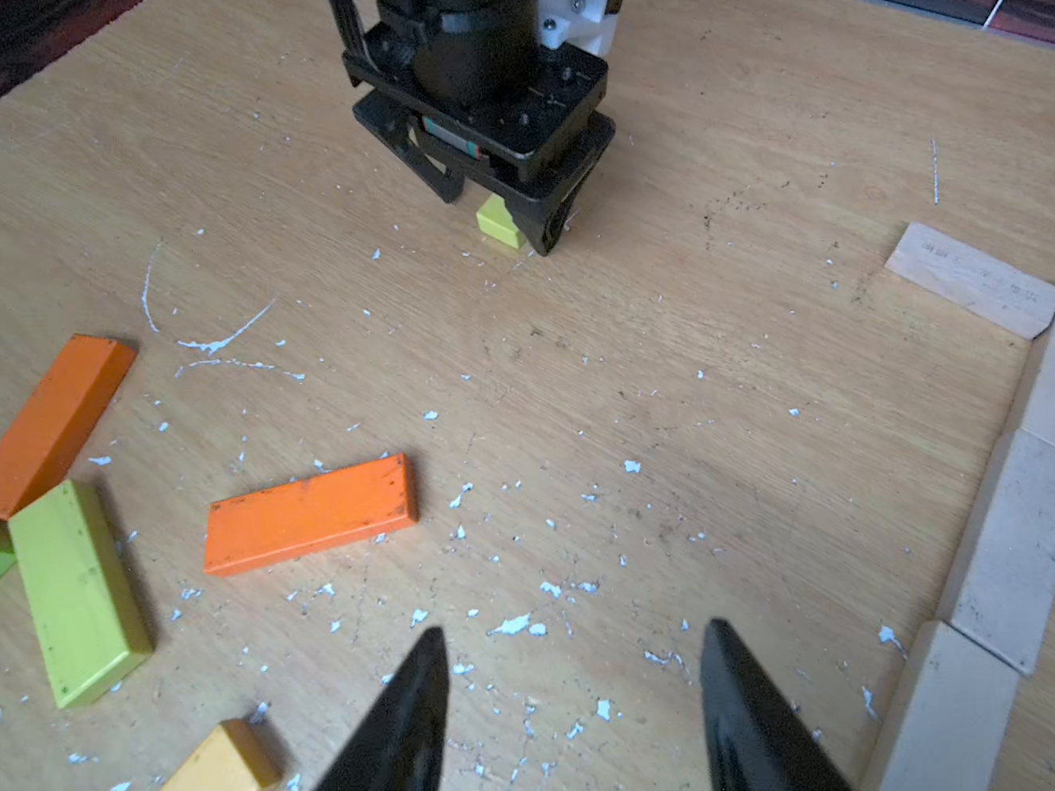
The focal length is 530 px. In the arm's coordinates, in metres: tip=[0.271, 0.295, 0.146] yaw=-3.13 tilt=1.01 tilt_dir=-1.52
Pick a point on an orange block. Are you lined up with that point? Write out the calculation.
Orange block: at (309, 516)
Where the gripper would land if lowered straight down: (585, 673)
Gap right in the picture ≈ -0.120 m
Gap up in the picture ≈ 0.055 m
Picture right, in the arm's axes = (cos(yaw), sin(yaw)) = (cos(-3.13), sin(-3.13)) = (-1.000, -0.012)
Picture up, in the arm's axes = (-sin(yaw), cos(yaw)) = (0.012, -1.000)
Move = gap right × picture right + gap up × picture up = -0.120 × (-1.000, -0.012) + 0.055 × (0.012, -1.000) = (0.121, -0.054) m
New position = tip + move = (0.271, 0.295) + (0.121, -0.054) = (0.392, 0.241) m
Distance to move = √(0.121² + (-0.054)²) = 0.133 m
Lined up (within 0.02 m)? 0.133 ≥ 0.02, so no
